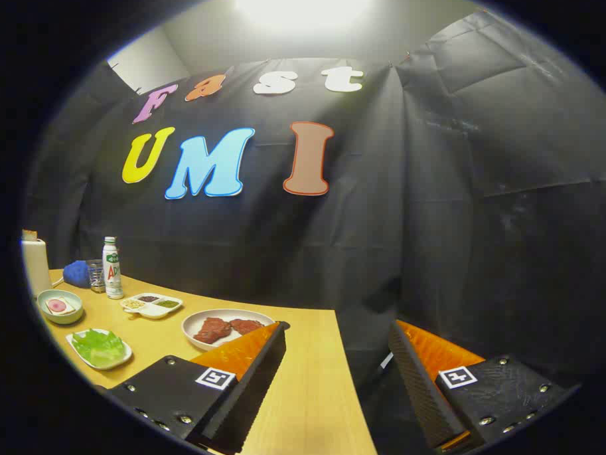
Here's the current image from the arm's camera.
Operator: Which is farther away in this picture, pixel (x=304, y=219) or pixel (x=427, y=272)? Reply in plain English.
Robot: Of pixel (x=304, y=219) and pixel (x=427, y=272), the camera is farther from pixel (x=304, y=219).
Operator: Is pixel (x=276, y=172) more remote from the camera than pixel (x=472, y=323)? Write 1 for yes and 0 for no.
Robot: 1
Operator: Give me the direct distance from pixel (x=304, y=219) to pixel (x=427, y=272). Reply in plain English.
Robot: Going straight from pixel (x=304, y=219) to pixel (x=427, y=272) covers 39.3 centimeters.
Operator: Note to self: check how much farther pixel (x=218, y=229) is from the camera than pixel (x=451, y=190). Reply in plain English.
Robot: The difference in camera distance, pixel (x=218, y=229) minus pixel (x=451, y=190), is 17.1 centimeters.
